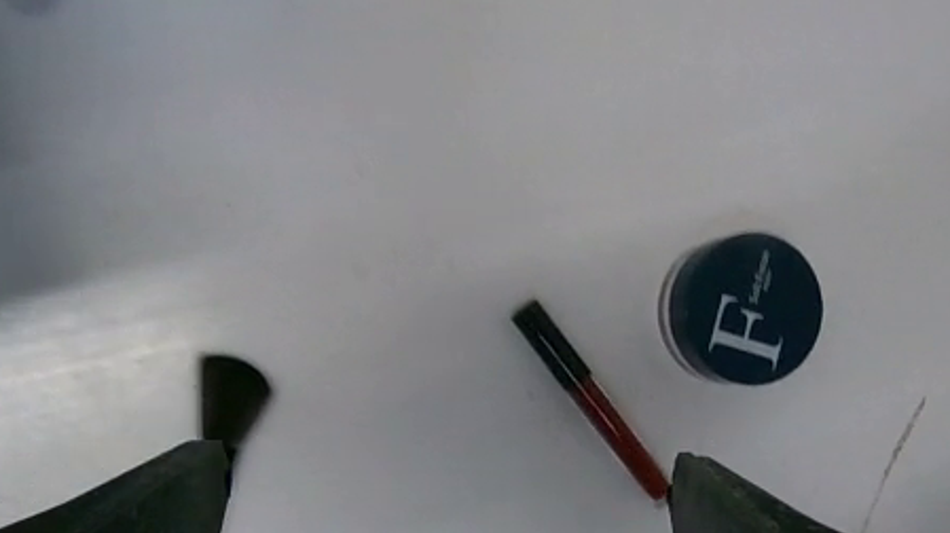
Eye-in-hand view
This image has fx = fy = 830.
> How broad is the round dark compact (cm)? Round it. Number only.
7
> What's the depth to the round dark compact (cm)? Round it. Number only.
34
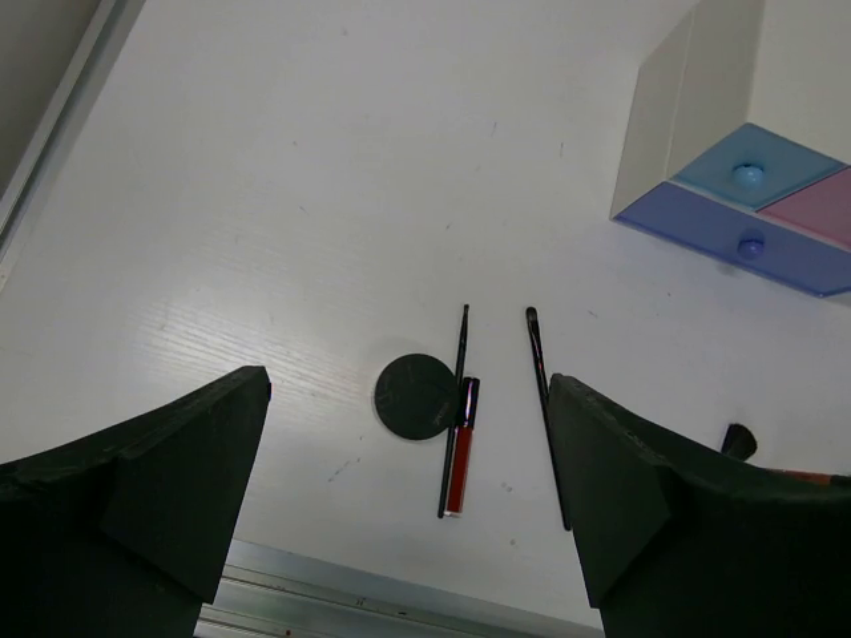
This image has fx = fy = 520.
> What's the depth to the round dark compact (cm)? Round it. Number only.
37
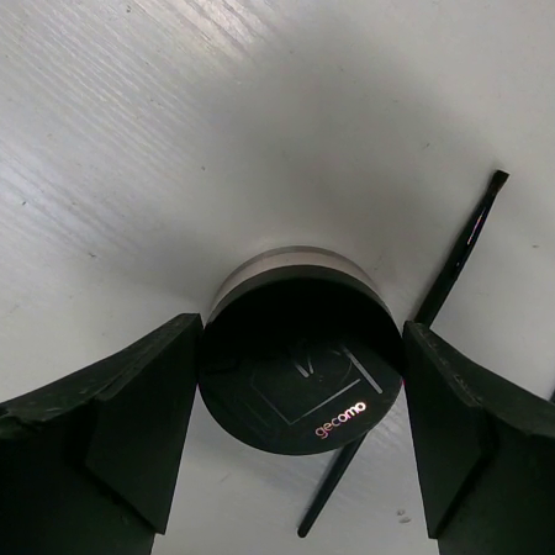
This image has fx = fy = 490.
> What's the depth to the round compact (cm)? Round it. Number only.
14
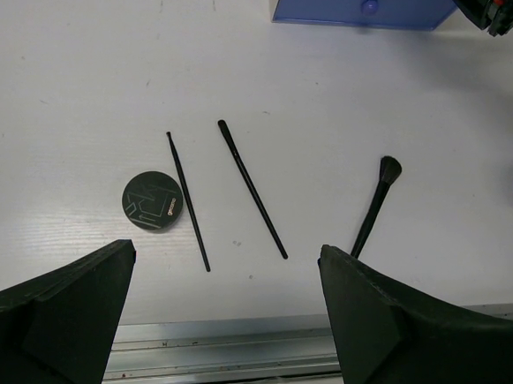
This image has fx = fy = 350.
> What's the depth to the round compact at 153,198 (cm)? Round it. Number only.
36
